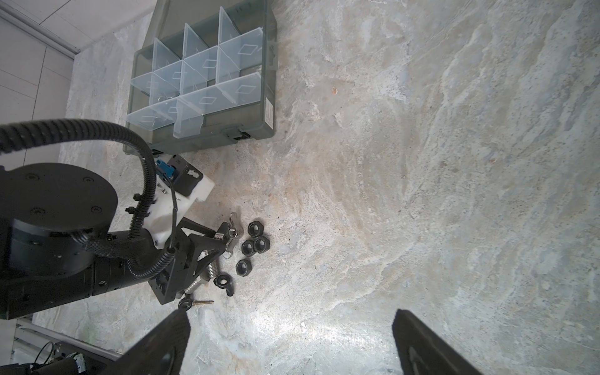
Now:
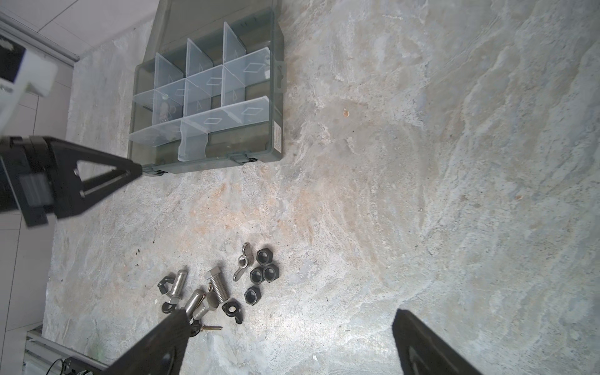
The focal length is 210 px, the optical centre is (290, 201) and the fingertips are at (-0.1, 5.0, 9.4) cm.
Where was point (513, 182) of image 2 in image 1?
[487, 146]
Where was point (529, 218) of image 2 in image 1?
[502, 179]
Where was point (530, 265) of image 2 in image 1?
[504, 222]
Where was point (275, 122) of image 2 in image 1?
[266, 98]
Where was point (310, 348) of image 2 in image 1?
[299, 315]
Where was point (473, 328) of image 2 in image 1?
[453, 285]
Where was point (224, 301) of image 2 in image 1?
[216, 275]
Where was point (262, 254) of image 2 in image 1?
[253, 226]
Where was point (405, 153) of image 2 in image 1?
[389, 125]
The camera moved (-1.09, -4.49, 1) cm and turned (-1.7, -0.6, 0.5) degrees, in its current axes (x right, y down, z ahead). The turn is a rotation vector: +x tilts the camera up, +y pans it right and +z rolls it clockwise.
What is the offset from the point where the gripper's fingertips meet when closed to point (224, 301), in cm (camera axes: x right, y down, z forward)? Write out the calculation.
Same point in image 1: (216, 275)
Lens distortion: small, but non-square pixels can throw off triangulation
Estimated depth ≈ 32.4 cm
Right of the camera ≈ -10.1 cm
Down from the camera ≈ 14.3 cm
Offset = (right, down, depth) − fingertips = (-10.1, 14.3, 32.4) − (-0.1, 5.0, 9.4) = (-10.0, 9.3, 23.0) cm
Would closing now pinch that exact spot? no
